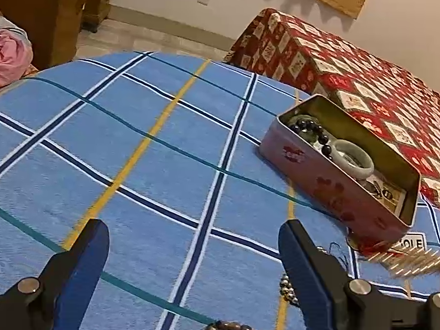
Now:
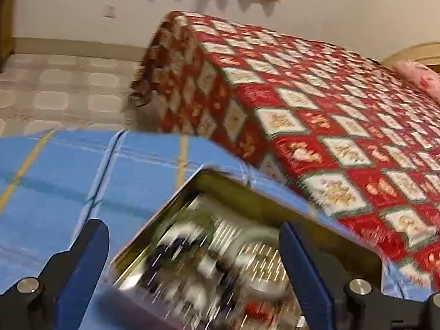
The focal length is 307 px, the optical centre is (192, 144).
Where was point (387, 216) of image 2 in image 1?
[424, 179]
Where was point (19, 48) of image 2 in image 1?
[112, 15]
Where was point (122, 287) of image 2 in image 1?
[282, 130]
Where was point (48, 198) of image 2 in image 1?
[218, 91]
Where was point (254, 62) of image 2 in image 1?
[336, 61]
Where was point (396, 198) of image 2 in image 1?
[432, 173]
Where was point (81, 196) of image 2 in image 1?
[238, 96]
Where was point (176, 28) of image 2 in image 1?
[272, 22]
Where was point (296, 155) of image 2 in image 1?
[364, 125]
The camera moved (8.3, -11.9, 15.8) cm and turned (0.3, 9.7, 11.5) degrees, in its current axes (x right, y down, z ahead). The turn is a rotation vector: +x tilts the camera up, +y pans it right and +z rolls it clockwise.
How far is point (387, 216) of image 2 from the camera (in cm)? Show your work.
Match in image 1: (424, 179)
Lens distortion: too large to triangulate
Depth ≈ 37.9 cm
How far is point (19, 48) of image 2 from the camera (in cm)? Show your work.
Match in image 1: (112, 15)
Lens distortion: too large to triangulate
Depth ≈ 181.3 cm
